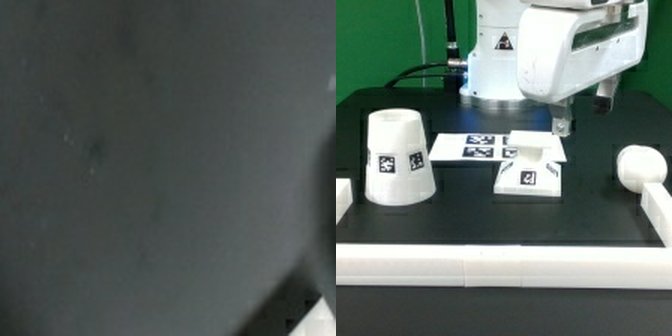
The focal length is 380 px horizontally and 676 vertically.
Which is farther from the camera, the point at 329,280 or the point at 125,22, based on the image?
the point at 329,280

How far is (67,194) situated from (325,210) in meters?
0.135

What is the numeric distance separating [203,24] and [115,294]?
92mm

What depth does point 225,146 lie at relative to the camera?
192mm

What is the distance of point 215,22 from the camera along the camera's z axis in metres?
0.183

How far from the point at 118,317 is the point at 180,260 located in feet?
0.125

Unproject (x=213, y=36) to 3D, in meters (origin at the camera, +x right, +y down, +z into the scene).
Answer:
(0.022, -0.036, 0.184)

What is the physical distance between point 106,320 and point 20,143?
0.068m

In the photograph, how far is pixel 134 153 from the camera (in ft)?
0.627

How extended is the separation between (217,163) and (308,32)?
0.187 feet

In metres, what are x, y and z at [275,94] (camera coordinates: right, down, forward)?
(0.054, -0.021, 0.189)

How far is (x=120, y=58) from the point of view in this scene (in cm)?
18.4

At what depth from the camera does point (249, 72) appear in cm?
18.7

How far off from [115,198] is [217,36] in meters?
0.069

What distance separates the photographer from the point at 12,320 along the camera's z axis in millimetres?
201

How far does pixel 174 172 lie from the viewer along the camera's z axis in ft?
0.634

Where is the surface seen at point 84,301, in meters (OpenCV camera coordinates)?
(-0.045, 0.040, 0.202)

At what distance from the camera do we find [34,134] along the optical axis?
0.188 metres

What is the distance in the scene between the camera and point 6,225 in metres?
0.194

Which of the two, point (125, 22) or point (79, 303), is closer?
point (125, 22)
